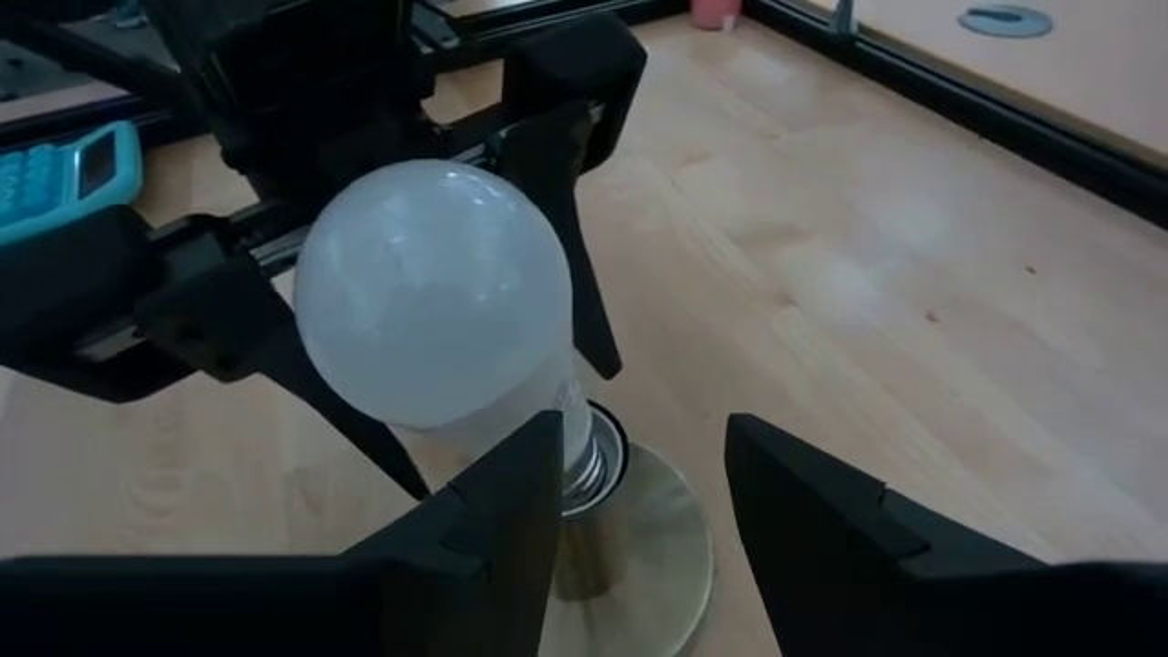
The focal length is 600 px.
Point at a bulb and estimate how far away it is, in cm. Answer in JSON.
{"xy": [431, 298], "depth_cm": 11.5}
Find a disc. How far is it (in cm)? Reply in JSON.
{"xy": [634, 559], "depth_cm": 22.3}
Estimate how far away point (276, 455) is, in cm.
26.8
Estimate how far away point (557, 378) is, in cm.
13.5
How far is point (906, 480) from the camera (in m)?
0.237
